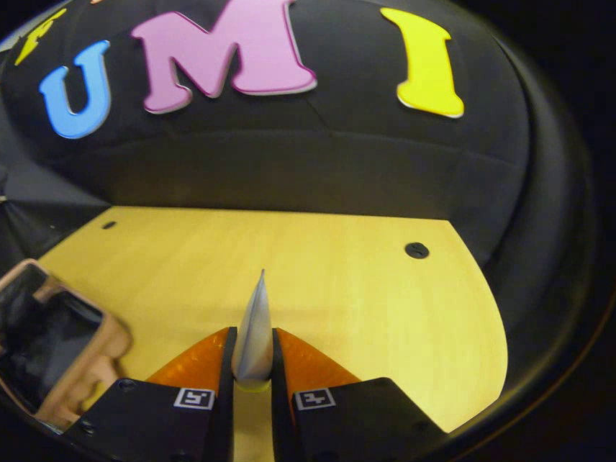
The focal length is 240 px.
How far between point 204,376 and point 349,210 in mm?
492

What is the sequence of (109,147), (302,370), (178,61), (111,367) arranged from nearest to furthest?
(302,370) < (111,367) < (178,61) < (109,147)

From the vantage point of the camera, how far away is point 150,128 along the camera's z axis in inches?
14.51

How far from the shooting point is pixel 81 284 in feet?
1.01

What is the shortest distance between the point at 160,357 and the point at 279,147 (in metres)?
0.46

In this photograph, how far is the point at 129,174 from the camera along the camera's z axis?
457mm

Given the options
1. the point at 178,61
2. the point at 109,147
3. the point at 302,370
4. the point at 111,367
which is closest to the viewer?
the point at 302,370

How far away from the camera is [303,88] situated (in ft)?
1.13

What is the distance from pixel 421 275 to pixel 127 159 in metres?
0.72

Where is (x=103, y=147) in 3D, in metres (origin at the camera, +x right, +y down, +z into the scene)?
(-0.509, -0.255, 0.378)

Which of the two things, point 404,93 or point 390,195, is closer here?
point 404,93

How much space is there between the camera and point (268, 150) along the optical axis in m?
0.43

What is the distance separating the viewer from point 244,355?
0.304 feet

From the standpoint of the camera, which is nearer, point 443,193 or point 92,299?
point 92,299

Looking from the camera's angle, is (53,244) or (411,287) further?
(53,244)

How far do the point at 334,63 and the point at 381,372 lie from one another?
537 mm

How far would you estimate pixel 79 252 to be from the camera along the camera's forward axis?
0.40m

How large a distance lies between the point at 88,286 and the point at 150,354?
0.903 feet

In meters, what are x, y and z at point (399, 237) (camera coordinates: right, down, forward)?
(0.198, 0.016, 0.465)

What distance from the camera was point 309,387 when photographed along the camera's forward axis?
73 mm

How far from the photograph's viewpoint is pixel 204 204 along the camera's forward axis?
1.795 ft

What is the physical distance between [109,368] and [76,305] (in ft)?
0.47

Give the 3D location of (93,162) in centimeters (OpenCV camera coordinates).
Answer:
(-58.8, -22.9, 40.8)
